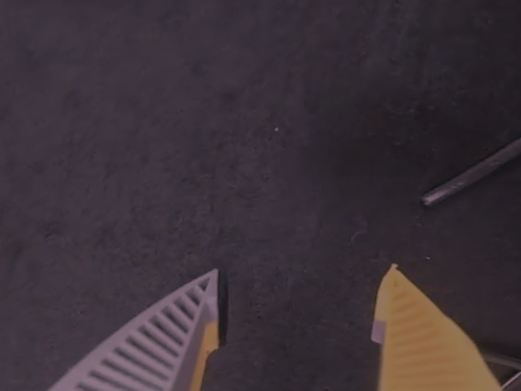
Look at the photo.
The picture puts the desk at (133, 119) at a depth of 16 cm.
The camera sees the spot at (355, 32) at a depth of 15 cm.
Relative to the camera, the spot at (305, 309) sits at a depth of 19 cm.
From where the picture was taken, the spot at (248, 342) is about 19 cm away.
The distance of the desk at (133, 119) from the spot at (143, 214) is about 3 cm.
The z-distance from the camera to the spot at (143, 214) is 18 cm.
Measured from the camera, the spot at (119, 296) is 19 cm away.
